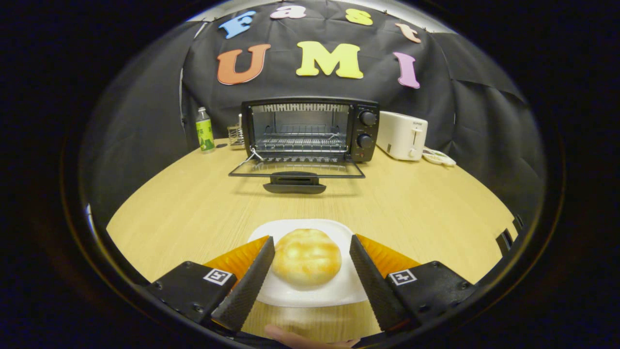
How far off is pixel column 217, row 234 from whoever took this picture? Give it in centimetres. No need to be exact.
19 cm.
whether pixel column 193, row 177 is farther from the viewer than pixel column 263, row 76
Nope.
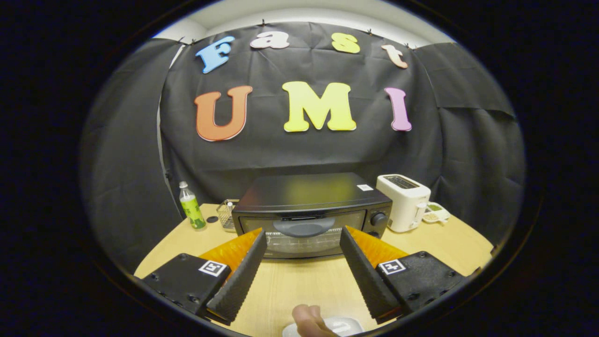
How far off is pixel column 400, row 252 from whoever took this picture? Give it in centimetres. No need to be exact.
8 cm.
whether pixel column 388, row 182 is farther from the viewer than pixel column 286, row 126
Nope.
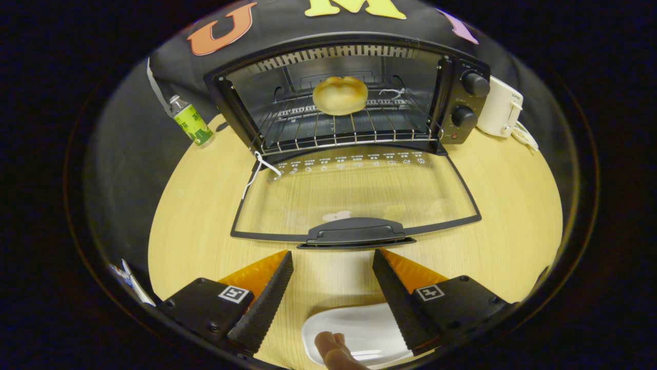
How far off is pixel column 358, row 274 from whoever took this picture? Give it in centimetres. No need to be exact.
15 cm.
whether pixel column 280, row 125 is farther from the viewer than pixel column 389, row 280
Yep.
